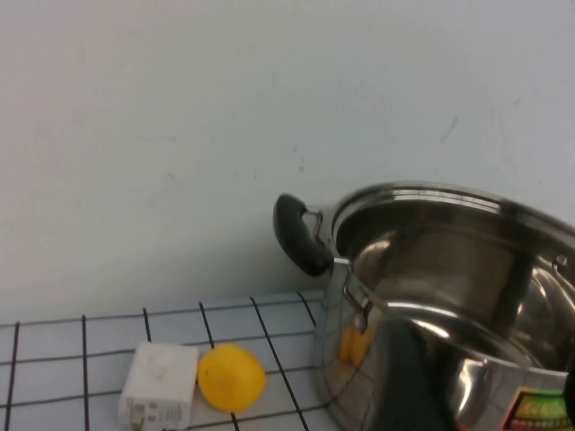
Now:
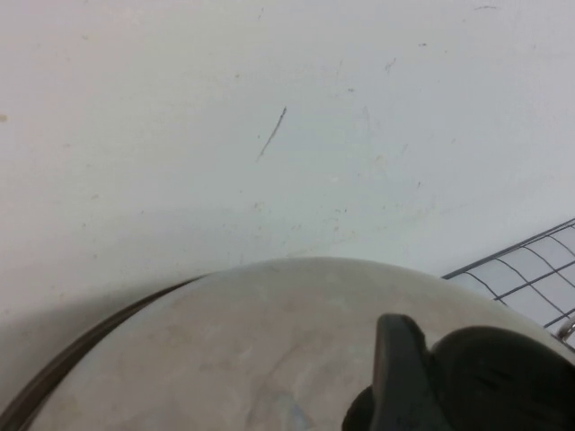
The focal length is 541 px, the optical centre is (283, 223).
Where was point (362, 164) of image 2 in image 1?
[502, 160]
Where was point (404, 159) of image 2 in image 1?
[530, 161]
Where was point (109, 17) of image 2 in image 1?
[389, 78]
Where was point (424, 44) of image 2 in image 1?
[538, 94]
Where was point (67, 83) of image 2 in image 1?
[370, 103]
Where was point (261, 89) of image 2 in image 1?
[447, 111]
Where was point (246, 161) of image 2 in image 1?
[437, 147]
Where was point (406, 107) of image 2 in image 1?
[529, 128]
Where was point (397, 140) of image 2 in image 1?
[524, 148]
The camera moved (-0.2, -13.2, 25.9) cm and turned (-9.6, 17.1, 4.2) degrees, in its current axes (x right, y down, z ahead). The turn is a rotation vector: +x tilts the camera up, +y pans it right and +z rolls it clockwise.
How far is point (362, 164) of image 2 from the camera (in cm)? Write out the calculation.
In image 1: (502, 160)
Lens distortion: small
Without the rotation = (502, 160) rotated by (9.6, -17.1, -4.2) degrees = (326, 63)
Disparity in y = 63 - 164 = -101 px
Pixels from centre = 63 - 223 = -160 px
Depth = (focal length · move down - pixels from centre · move ahead) / disparity = (541 · (-13.2) - (-160) · 25.9) / (-101) = (-7141.2 - (-4144)) / (-101) = -2997.2 / (-101) = 29.7 cm
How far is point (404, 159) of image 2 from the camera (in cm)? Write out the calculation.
In image 1: (530, 161)
Lens distortion: small
Without the rotation = (530, 161) rotated by (9.6, -17.1, -4.2) degrees = (351, 64)
Disparity in y = 64 - 159 = -95 px
Pixels from centre = 64 - 223 = -159 px
Depth = (focal length · move down - pixels from centre · move ahead) / disparity = (541 · (-13.2) - (-159) · 25.9) / (-95) = (-7141.2 - (-4118.1)) / (-95) = -3023.1 / (-95) = 31.8 cm
